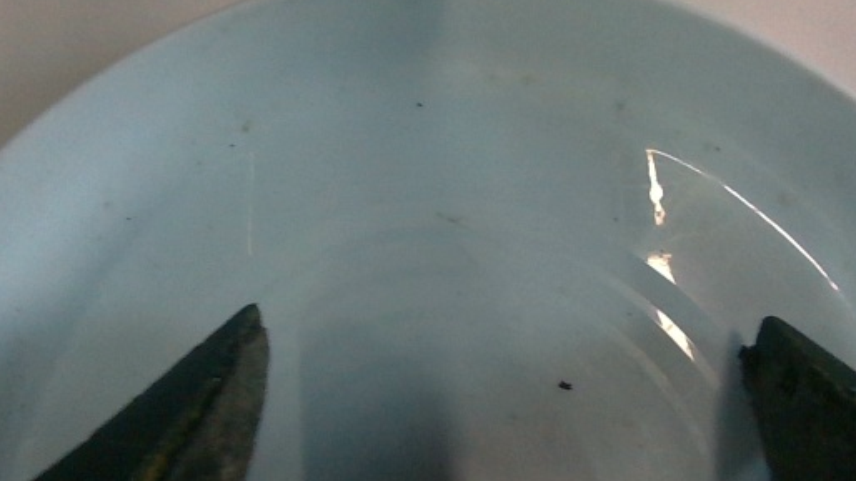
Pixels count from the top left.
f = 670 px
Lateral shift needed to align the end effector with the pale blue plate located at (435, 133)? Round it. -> 1 centimetre left, roughly.
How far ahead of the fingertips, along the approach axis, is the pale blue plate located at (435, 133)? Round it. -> The pale blue plate located at (435, 133): 3 centimetres.
